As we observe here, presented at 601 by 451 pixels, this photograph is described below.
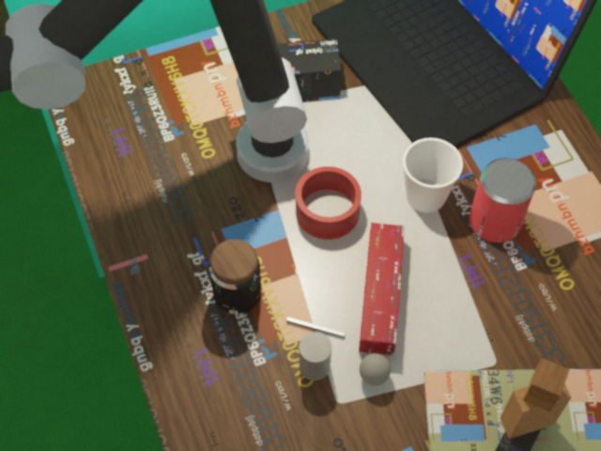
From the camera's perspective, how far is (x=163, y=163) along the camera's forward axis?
150.3 centimetres

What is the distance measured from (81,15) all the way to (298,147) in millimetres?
451

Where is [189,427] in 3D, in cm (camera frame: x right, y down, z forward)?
(-14.1, 25.7, 129.5)

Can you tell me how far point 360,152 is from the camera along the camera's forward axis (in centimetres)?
151.5

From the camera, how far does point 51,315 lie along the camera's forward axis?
2304 millimetres

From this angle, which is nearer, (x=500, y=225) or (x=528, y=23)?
(x=500, y=225)

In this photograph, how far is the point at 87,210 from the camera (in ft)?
4.790

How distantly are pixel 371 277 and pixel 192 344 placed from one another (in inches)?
9.99

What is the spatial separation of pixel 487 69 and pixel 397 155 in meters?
0.213

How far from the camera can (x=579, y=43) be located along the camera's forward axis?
2728mm

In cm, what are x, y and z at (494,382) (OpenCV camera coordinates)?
(25.1, 20.3, 131.8)

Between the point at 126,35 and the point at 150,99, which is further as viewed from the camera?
the point at 126,35

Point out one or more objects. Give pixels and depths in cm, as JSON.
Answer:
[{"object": "ball", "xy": [375, 369], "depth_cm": 129.5}, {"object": "block", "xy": [546, 384], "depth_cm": 114.2}]

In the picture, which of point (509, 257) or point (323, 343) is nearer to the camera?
point (323, 343)

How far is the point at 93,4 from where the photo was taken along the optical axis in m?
1.103

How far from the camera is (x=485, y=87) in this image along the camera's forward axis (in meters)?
1.564

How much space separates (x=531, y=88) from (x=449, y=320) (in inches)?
16.44

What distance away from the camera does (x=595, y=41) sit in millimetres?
2732
